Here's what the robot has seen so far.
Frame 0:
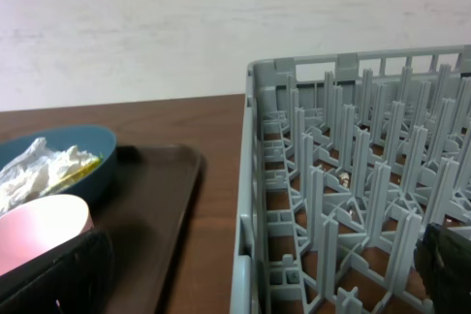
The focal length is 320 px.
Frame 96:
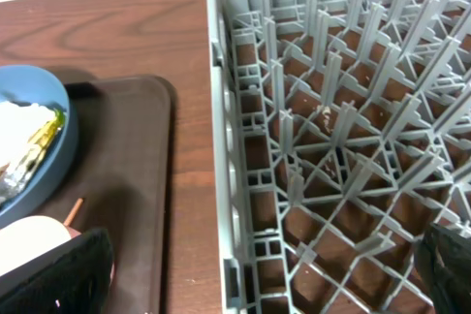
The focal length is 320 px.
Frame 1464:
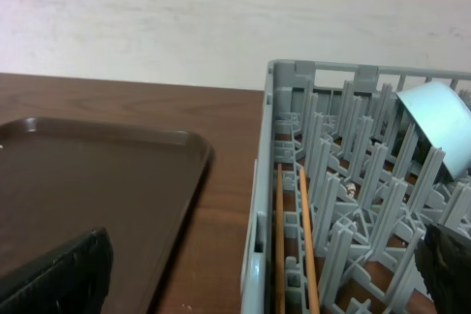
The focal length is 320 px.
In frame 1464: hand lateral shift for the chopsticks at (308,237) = Right: 0.04 metres.
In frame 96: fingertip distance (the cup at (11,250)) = 0.24 metres.
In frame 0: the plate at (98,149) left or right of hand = Left.
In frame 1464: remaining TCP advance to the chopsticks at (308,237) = 0.15 metres.
